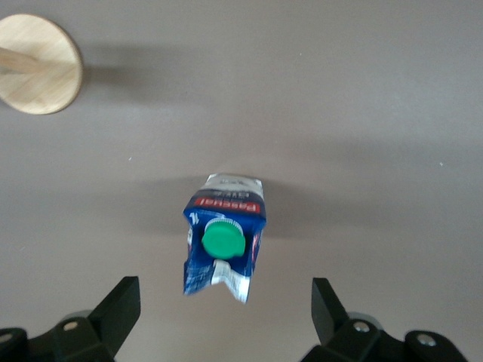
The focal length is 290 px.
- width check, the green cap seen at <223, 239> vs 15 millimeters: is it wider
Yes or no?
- yes
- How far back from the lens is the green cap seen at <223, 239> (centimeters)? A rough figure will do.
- ~23 centimeters
